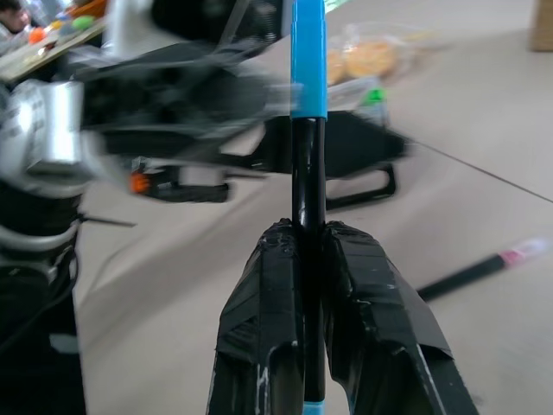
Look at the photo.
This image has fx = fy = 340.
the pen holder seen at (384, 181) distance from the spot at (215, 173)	0.196 m
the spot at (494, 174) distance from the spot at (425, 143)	0.071 m
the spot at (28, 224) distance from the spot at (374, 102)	0.272 m
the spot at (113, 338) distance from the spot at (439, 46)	0.512 m
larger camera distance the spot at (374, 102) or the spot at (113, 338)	The spot at (113, 338)
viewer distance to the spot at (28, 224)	0.243 m
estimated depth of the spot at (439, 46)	0.447 m
